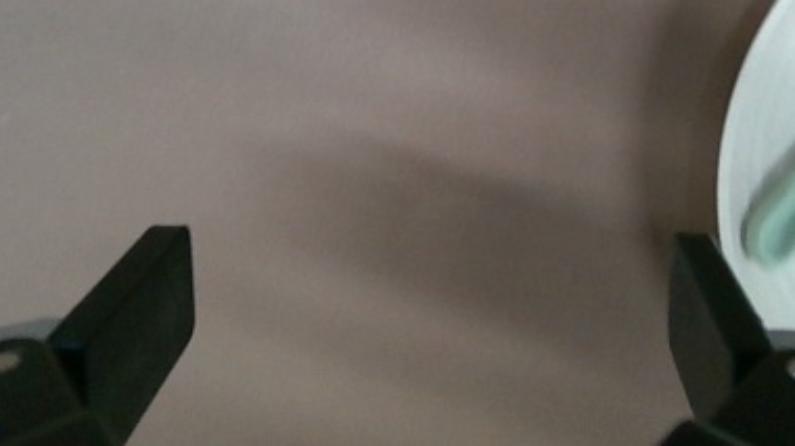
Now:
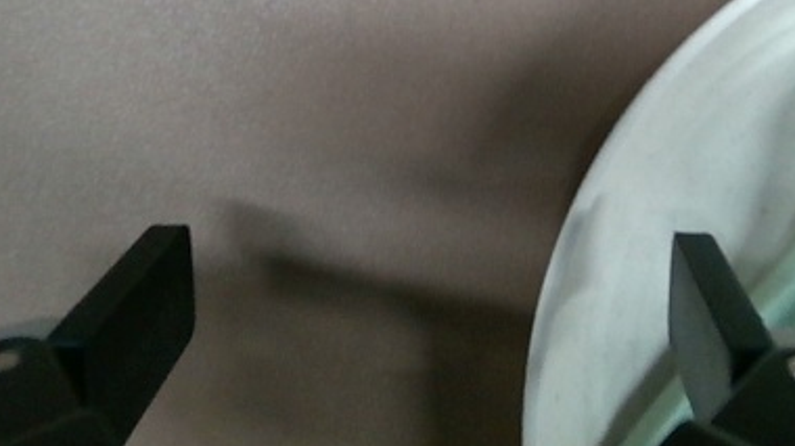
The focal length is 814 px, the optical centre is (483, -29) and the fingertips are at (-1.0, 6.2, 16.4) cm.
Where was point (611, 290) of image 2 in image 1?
[773, 93]
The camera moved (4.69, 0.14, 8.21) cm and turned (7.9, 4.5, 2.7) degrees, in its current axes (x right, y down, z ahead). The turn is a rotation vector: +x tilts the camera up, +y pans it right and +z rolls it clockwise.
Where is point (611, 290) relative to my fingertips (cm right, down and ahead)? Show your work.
Same point in image 1: (773, 93)
Lens distortion: small
Without the rotation = (773, 93) rotated by (-7.9, -4.5, -2.7) degrees = (718, 194)
Disparity in x = 718 - 611 = 107 px
Pixels from centre = 718 - 483 = 235 px
Depth = (focal length * move right - pixels from centre * move ahead) / disparity = (814 * 4.69 - 235 * 8.21) / 107 = (3817.66 - 1929.35) / 107 = 1888.31 / 107 = 17.6 cm
Right of the camera = (x - centre x) * depth / focal length = (611 - 483) * 17.6 / 814 = 2.8 cm
Down from the camera = (y - centre y) * depth / focal length = (290 - (-29)) * 17.6 / 814 = 6.9 cm
Offset = (right, down, depth) - fingertips = (2.8, 6.9, 17.6) - (-1.0, 6.2, 16.4) = (3.8, 0.7, 1.2) cm
If I closed now, would that point be between the fingertips? maybe
